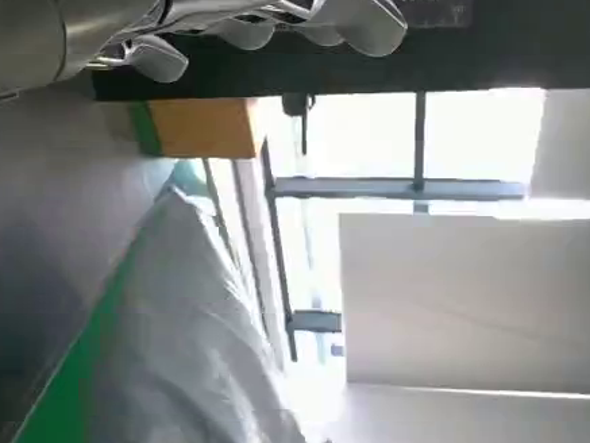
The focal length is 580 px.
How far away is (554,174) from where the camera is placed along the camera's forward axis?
10.480ft

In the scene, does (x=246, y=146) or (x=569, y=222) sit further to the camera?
(x=569, y=222)

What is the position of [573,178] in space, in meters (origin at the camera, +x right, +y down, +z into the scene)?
(1.494, -0.234, 3.193)

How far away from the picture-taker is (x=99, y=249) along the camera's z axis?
528mm

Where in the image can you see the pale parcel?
(197, 373)

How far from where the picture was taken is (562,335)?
3.799 m

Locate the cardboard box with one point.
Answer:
(197, 126)

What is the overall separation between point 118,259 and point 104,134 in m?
0.126

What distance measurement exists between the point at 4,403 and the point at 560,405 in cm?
431.2

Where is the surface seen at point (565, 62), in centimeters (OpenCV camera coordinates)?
(19.1, -11.3, 41.4)

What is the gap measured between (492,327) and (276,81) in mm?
3709

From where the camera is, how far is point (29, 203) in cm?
41.5

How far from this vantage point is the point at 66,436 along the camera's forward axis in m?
0.470

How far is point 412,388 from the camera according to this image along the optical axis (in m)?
4.228

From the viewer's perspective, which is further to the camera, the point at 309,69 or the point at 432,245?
the point at 432,245

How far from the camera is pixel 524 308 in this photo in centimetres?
373.1

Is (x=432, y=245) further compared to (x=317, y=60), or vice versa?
(x=432, y=245)

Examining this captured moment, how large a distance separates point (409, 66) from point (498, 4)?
0.073 m

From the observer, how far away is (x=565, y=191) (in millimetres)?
3250
